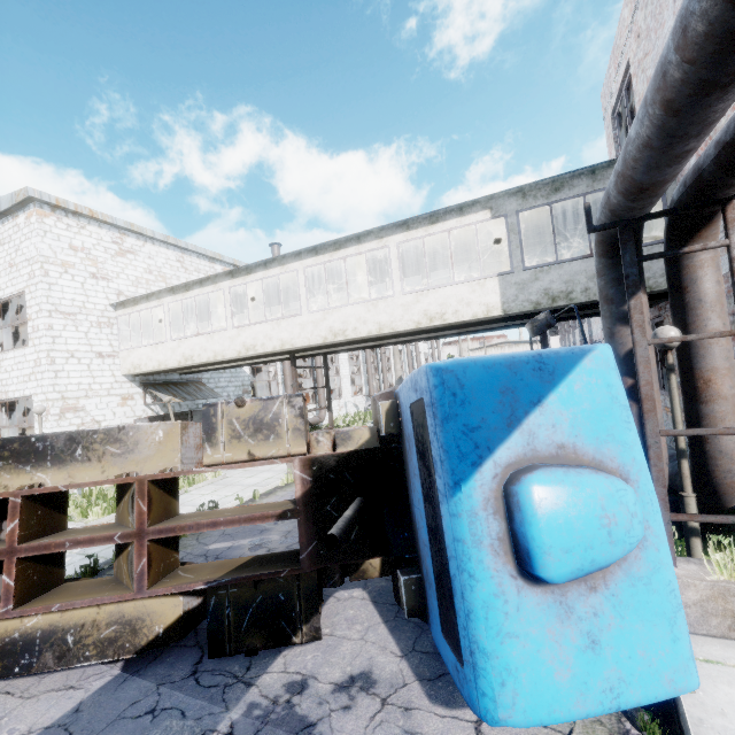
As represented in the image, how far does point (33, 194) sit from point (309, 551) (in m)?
16.7

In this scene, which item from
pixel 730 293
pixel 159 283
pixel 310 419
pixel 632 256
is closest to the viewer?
pixel 632 256

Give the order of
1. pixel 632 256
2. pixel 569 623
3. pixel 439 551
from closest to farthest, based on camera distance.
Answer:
1. pixel 569 623
2. pixel 439 551
3. pixel 632 256

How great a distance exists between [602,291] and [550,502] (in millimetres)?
4143

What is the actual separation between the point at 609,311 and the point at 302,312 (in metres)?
8.66

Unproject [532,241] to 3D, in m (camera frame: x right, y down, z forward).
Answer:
(5.50, -4.20, 12.27)

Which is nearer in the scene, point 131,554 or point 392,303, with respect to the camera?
point 131,554

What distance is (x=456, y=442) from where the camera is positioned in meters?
3.01

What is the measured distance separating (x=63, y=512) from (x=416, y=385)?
5425 millimetres

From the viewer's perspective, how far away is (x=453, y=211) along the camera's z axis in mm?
9875

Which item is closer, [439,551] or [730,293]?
[439,551]

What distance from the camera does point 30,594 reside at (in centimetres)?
451

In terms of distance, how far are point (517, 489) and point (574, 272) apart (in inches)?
306

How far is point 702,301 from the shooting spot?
16.0 ft

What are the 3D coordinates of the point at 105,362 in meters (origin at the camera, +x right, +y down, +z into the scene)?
(-10.83, -0.21, 15.17)

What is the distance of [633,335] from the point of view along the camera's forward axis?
450cm

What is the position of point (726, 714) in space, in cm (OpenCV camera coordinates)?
(309, 299, 316)

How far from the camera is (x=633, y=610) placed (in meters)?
2.79

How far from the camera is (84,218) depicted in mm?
15047

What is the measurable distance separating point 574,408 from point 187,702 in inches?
193

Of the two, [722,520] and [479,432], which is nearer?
[479,432]

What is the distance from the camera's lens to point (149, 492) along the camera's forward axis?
4.67 meters

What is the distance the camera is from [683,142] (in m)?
2.95
